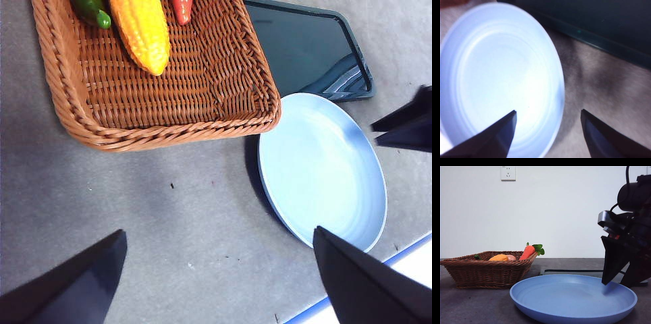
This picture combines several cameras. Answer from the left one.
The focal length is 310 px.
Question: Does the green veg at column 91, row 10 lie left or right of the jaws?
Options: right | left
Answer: left

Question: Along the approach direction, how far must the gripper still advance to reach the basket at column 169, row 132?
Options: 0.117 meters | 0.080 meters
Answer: 0.117 meters

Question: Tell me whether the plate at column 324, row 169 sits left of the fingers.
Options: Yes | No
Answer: No

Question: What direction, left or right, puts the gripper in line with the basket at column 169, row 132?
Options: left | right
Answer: left

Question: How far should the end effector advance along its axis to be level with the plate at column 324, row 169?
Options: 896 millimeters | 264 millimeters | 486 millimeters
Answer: 264 millimeters

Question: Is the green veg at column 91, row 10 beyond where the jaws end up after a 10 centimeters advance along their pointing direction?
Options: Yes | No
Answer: Yes

